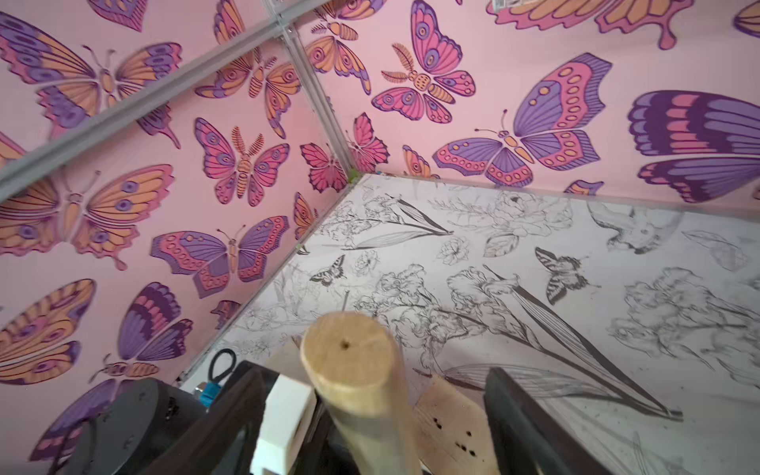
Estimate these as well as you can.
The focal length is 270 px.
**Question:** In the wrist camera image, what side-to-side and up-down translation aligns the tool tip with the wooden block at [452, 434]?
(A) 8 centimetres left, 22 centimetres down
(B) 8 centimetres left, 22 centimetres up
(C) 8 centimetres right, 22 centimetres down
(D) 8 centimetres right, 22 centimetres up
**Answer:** C

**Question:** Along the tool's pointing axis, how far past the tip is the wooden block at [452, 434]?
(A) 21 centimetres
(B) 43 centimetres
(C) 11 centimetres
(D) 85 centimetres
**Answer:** C

